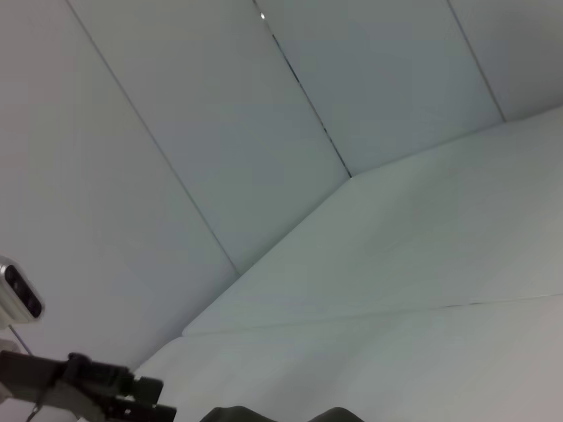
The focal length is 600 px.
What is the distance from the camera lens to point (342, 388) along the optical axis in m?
0.590

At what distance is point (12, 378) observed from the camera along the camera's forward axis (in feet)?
1.610

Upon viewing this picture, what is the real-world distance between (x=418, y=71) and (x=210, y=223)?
0.496m

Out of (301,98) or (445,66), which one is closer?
(445,66)

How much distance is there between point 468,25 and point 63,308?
82.7 centimetres

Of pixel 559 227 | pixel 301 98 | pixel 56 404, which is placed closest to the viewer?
pixel 56 404

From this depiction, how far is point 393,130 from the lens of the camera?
1.275m

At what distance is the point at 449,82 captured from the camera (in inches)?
44.69

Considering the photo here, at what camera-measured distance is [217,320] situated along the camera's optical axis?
1.000m

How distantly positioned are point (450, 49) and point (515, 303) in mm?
662

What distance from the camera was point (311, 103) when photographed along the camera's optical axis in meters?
1.382

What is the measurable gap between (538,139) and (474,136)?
8.33 inches

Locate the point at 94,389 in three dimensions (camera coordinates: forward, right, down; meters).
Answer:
(0.489, -0.149, 0.143)

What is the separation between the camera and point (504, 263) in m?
0.645

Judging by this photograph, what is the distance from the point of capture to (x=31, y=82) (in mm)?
1018

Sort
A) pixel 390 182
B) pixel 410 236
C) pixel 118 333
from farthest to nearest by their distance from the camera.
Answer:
1. pixel 390 182
2. pixel 118 333
3. pixel 410 236

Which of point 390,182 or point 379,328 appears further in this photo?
point 390,182

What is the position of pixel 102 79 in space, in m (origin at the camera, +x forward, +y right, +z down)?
(1.099, -0.320, -0.235)

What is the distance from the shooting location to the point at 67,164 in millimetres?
1028

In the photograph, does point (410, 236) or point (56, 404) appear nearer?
point (56, 404)

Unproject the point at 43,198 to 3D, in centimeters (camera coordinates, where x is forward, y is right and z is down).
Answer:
(99.2, -38.4, -2.0)

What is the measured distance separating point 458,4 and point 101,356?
843 millimetres

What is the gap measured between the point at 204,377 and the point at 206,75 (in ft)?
2.155
